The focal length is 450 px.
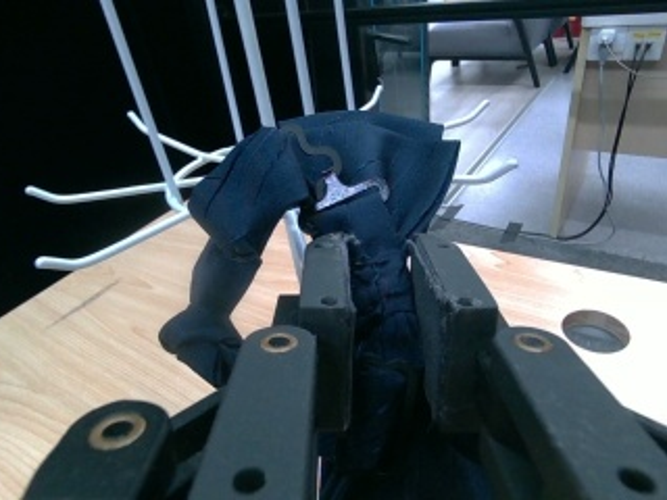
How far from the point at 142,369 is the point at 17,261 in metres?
0.854

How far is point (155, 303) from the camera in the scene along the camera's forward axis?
1.568 ft

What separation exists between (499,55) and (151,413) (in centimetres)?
315.5

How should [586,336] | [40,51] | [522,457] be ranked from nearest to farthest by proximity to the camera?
1. [522,457]
2. [586,336]
3. [40,51]

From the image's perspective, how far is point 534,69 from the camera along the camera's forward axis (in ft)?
9.348

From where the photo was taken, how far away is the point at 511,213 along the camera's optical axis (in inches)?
67.55

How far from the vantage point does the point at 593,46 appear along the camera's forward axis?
1.162 m

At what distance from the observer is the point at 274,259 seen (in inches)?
20.15

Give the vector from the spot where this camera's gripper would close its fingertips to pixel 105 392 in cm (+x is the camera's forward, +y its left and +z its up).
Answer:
(27.2, 20.3, -11.4)

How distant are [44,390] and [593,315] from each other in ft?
1.559

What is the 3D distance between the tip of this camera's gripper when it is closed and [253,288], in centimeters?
37.5

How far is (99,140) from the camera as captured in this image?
115.0 centimetres

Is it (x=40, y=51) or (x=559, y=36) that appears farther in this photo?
(x=559, y=36)

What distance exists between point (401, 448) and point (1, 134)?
1.167 m

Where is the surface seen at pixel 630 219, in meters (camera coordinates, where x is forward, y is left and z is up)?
(1.565, -1.047, 0.106)

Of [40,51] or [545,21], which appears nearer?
[40,51]

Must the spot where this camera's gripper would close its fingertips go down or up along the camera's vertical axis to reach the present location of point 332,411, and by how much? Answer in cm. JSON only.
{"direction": "down", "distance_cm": 2.1}

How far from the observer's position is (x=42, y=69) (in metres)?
1.014

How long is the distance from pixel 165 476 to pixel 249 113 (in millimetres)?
1463

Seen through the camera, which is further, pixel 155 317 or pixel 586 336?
pixel 155 317

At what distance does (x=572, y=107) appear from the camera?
1290mm

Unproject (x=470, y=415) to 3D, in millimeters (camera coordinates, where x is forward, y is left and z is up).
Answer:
(77, -23, -28)

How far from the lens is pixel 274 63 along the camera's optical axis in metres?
1.315

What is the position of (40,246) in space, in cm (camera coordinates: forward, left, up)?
(108.0, 69.2, 0.7)

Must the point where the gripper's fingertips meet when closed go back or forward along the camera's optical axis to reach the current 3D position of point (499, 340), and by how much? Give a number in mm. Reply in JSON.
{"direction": "back", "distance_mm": 42}

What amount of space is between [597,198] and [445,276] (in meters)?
1.903

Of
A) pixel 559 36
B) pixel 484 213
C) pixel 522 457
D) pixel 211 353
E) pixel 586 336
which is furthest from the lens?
pixel 559 36
